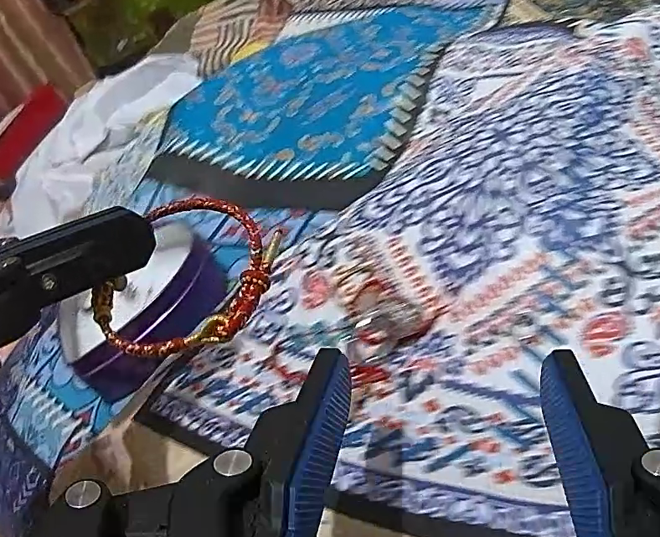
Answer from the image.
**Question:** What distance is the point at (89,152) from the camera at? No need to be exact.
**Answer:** About 31 inches

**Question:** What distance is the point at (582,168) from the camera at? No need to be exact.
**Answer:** About 7 inches

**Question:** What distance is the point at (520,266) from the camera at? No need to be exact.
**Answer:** About 7 inches

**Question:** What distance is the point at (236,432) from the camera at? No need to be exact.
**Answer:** About 6 inches

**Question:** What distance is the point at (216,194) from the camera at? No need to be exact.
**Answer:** About 13 inches

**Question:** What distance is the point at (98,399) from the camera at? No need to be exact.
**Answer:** About 10 inches

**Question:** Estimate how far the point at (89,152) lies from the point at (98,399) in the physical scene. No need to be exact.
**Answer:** About 26 inches

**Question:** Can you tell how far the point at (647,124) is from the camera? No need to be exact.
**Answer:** About 8 inches

